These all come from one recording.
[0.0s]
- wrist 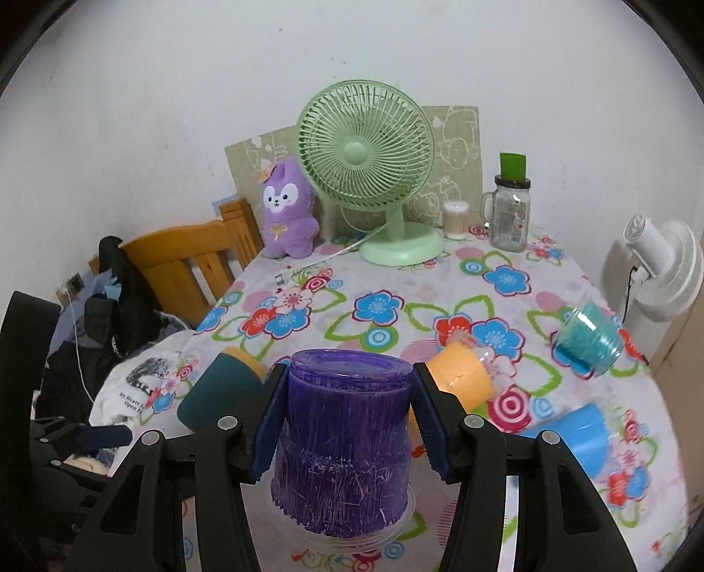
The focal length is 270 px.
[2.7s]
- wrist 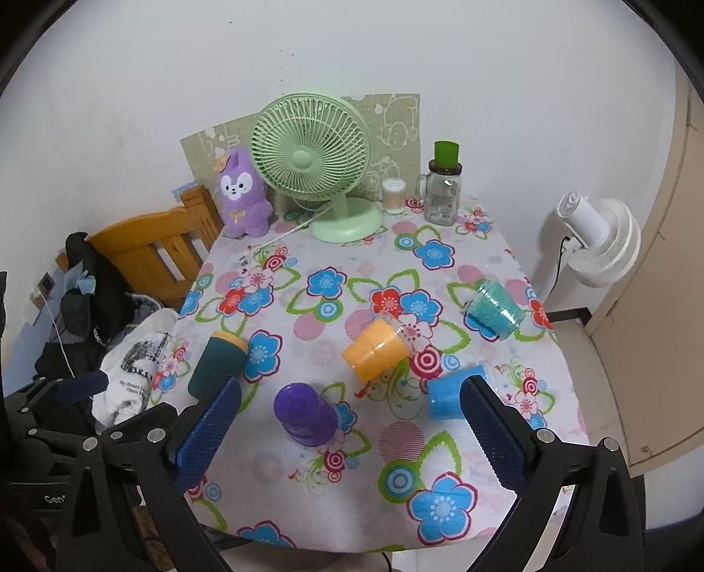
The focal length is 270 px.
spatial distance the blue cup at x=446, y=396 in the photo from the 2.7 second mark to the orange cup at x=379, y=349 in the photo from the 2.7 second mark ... 104 mm
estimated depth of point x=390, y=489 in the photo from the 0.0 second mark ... 85 mm
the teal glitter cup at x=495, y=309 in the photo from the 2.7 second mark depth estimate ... 357 mm
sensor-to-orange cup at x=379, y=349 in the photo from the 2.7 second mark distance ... 338 mm
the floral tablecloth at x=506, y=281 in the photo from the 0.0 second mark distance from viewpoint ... 394 mm
